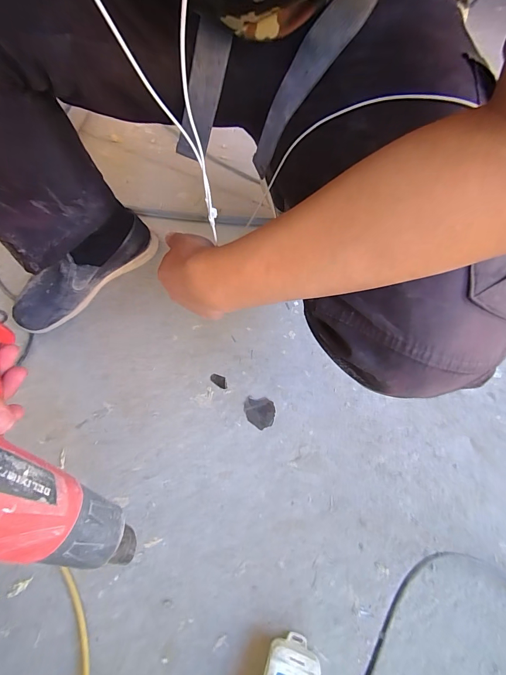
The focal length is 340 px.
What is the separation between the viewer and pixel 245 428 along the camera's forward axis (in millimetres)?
490

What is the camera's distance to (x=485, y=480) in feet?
1.467

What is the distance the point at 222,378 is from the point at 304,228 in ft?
1.108

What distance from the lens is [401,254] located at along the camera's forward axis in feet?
0.637

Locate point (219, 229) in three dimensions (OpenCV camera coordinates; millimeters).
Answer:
(-63, -200, 631)

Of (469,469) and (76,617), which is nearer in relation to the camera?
(76,617)

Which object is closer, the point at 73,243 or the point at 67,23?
the point at 67,23

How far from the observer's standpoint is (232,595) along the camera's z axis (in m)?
0.409

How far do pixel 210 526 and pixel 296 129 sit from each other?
1.551 feet

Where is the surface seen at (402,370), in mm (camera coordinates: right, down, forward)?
(105, 23, 237)

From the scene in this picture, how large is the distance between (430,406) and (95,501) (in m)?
0.444

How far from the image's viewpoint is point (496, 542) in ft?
1.375

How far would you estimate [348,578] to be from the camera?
0.411 m

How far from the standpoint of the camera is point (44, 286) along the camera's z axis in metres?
0.543

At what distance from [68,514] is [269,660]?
0.277m

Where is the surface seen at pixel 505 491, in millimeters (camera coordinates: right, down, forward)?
(328, 201, 440)

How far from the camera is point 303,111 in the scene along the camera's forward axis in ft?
1.065

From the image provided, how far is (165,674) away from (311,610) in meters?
0.177

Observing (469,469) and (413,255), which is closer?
(413,255)

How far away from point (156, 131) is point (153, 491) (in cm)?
74.3

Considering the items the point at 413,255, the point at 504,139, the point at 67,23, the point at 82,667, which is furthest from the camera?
the point at 82,667

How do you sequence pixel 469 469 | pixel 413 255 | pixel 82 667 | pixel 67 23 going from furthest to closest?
pixel 469 469 → pixel 82 667 → pixel 67 23 → pixel 413 255

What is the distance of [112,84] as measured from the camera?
0.300m
